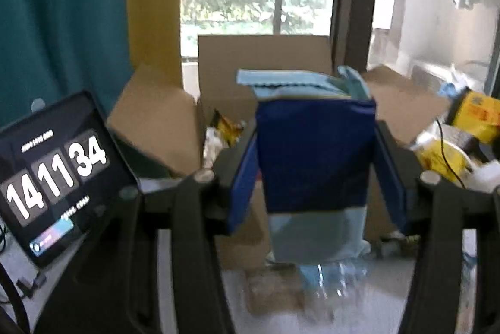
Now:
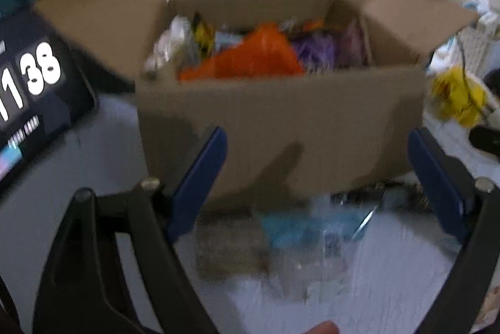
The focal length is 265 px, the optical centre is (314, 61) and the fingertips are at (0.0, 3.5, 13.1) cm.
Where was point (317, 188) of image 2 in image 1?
[333, 246]
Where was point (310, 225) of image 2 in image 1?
[333, 268]
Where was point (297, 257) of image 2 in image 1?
[325, 290]
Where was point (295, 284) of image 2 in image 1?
[324, 311]
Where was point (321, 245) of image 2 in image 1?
[341, 281]
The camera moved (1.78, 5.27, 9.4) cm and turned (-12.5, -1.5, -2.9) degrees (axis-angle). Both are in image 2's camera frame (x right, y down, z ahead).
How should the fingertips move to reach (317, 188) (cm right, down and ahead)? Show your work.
Match in image 1: (333, 246)
Lens distortion: too large to triangulate
Depth ≈ 21.8 cm
Right of the camera ≈ 0.3 cm
Down from the camera ≈ 11.4 cm
From the fingertips = (right, down, depth) - fingertips = (0.3, 11.4, 21.8) - (0.0, 3.5, 13.1) = (0.3, 7.9, 8.7) cm
Would closing now pinch that exact spot? no
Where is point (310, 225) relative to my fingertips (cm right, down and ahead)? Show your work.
Match in image 1: (333, 268)
Lens distortion: too large to triangulate
Depth ≈ 14.7 cm
Right of the camera ≈ -0.2 cm
Down from the camera ≈ 10.5 cm
From the fingertips = (right, down, depth) - fingertips = (-0.2, 10.5, 14.7) - (0.0, 3.5, 13.1) = (-0.2, 7.0, 1.6) cm
Would closing now pinch that exact spot? no
